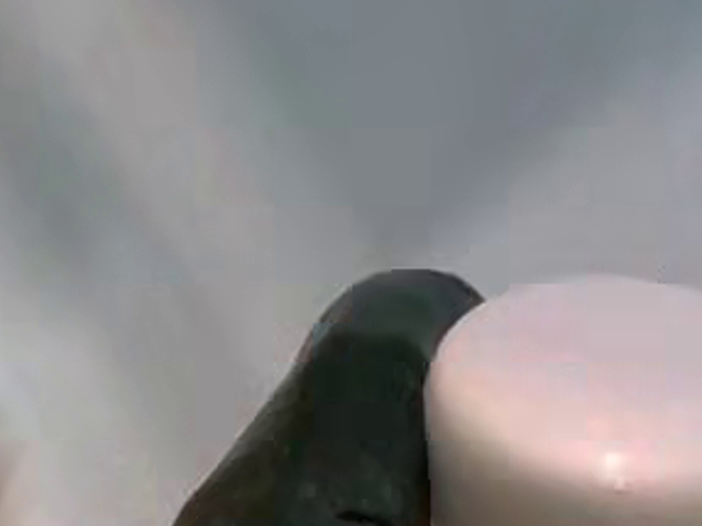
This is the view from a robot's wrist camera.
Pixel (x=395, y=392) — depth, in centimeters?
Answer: 7.1cm
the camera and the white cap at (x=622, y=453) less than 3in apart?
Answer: yep
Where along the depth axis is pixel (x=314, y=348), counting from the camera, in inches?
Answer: 3.0in
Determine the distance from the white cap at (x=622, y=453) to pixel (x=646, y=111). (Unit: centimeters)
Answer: 11.5cm
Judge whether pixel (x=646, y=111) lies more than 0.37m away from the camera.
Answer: nope
